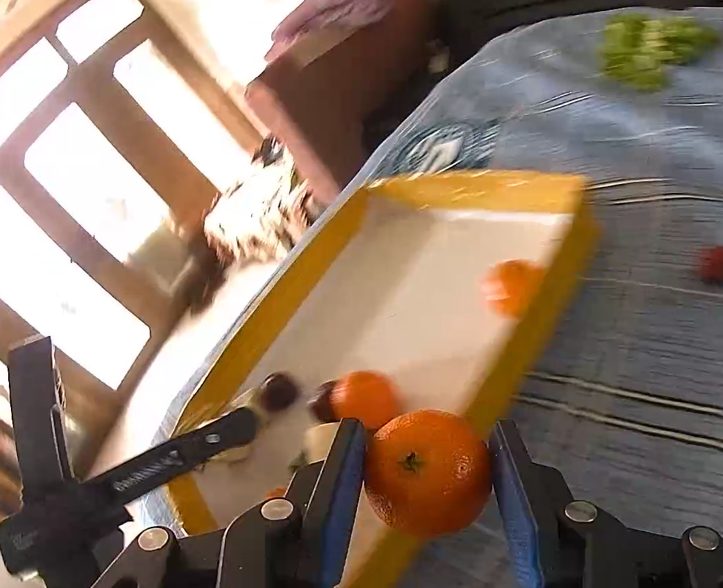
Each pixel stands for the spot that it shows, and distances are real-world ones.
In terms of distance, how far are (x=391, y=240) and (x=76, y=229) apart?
2.907m

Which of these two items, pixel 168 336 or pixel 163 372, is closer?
pixel 163 372

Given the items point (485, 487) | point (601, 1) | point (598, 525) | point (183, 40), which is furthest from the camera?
point (183, 40)

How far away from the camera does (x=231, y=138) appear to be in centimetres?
315.7

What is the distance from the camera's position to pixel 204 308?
9.143 ft

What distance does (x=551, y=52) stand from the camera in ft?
1.507

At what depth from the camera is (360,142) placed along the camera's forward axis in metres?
1.463

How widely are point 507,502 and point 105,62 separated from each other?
3.522m

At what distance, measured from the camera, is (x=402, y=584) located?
0.174 meters

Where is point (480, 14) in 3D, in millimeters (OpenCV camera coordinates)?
(408, -1076, 1307)

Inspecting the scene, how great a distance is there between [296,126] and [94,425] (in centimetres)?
260.4

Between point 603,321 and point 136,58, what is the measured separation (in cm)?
351.7

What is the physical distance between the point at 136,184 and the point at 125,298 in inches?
32.15

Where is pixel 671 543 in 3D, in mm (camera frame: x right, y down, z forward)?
(58, 48, 54)

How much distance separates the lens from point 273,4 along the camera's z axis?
2.130 metres

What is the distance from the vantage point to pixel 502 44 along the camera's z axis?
0.551 meters

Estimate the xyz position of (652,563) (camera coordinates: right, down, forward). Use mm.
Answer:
(51, 49, 51)

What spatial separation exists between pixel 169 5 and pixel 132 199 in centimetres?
155.1

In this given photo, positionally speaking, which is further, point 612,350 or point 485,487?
point 612,350

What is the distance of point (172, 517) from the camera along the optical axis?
0.964 feet

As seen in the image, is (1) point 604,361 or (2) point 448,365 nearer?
(1) point 604,361

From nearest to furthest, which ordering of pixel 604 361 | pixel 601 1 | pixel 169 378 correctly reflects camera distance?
pixel 604 361, pixel 601 1, pixel 169 378

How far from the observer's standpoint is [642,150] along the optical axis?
0.256m
